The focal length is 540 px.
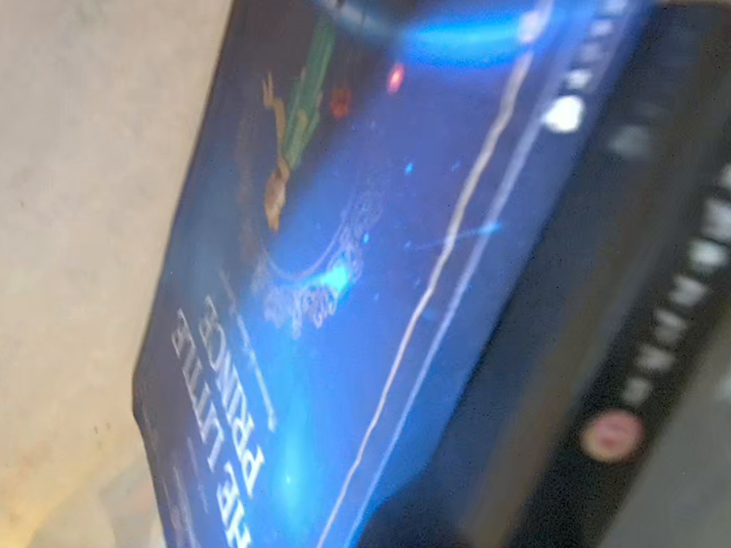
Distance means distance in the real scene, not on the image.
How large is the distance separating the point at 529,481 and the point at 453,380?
1.7cm

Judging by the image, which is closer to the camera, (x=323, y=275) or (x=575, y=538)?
(x=575, y=538)

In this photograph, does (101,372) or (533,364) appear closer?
(533,364)

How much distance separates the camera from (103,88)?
0.602 feet

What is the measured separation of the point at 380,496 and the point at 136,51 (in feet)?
0.492

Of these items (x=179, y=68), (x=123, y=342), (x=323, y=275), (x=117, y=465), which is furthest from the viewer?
(x=117, y=465)

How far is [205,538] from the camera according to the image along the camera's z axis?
0.487ft

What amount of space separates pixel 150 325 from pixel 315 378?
126mm

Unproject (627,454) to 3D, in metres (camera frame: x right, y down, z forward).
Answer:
(0.033, 0.021, 0.064)

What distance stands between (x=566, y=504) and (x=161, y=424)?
152mm

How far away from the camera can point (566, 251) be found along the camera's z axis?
0.064 meters

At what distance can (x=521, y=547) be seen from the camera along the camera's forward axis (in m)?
0.068

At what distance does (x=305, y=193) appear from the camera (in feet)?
0.391

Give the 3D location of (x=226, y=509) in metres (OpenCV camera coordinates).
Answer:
(-0.030, 0.051, 0.139)

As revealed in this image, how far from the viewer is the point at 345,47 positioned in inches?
4.26

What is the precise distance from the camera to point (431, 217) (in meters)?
0.082

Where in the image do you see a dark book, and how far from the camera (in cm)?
(658,271), 5.7 cm

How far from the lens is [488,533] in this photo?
0.230 feet
